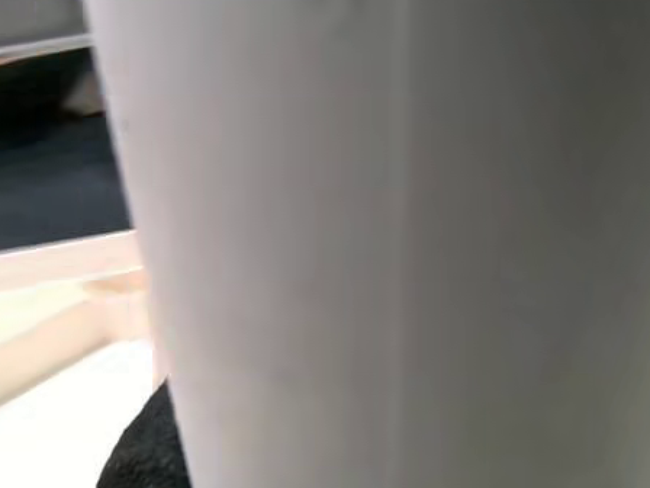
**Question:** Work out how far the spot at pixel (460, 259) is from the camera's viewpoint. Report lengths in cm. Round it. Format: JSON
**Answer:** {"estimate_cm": 5}

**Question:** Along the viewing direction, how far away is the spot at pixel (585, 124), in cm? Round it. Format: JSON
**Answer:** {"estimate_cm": 4}

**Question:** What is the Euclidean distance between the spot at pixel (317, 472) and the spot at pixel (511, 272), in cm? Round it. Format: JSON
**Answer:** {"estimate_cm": 3}

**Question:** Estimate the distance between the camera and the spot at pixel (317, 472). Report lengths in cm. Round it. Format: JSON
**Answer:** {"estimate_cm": 6}

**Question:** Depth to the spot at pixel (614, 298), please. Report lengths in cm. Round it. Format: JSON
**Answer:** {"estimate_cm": 5}

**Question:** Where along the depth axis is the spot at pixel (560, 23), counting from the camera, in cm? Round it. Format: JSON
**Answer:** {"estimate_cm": 4}

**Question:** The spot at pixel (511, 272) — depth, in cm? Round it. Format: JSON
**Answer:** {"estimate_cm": 5}

